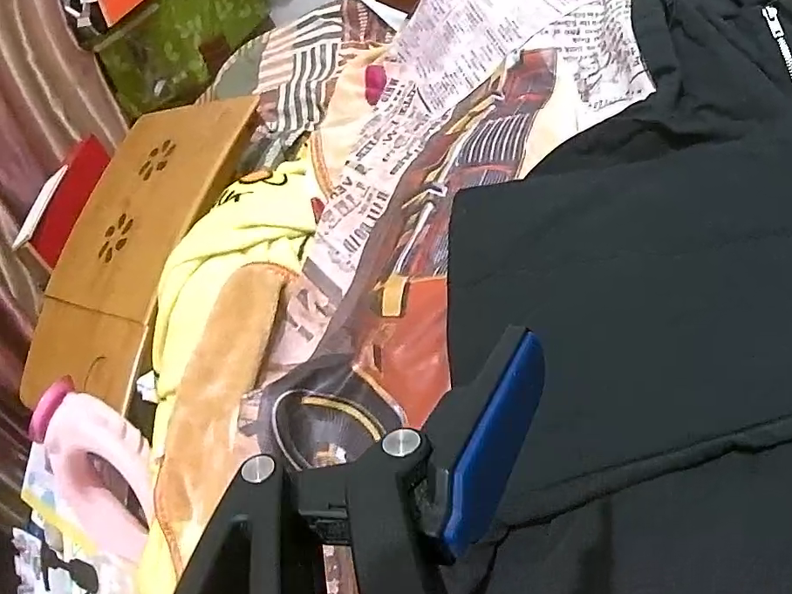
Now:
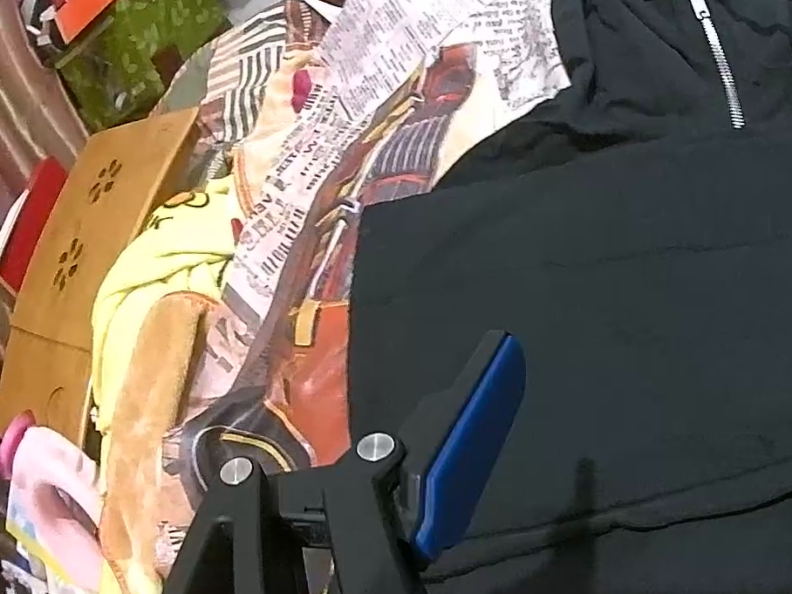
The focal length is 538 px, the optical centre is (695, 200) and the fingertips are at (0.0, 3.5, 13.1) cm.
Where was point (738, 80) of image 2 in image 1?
out of view
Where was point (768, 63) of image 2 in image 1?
out of view
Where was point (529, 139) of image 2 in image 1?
[625, 135]
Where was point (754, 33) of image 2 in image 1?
out of view
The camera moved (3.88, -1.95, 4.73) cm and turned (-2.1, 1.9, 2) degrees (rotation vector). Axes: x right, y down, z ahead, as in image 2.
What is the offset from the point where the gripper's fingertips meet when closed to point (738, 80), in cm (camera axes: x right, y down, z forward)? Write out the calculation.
Match in image 1: out of view, so can't triangulate
Depth ≈ 31.0 cm
Right of the camera ≈ 2.5 cm
Down from the camera ≈ -7.1 cm
From the fingertips = (right, down, depth) − fingertips = (2.5, -7.1, 31.0) − (0.0, 3.5, 13.1) = (2.5, -10.6, 17.9) cm
Would closing now pinch that exact spot? no
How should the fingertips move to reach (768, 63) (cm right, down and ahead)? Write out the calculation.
Match in image 1: out of view, so can't triangulate
Depth ≈ 30.8 cm
Right of the camera ≈ 4.4 cm
Down from the camera ≈ -8.1 cm
From the fingertips = (right, down, depth) − fingertips = (4.4, -8.1, 30.8) − (0.0, 3.5, 13.1) = (4.4, -11.6, 17.7) cm
Would closing now pinch that exact spot? no
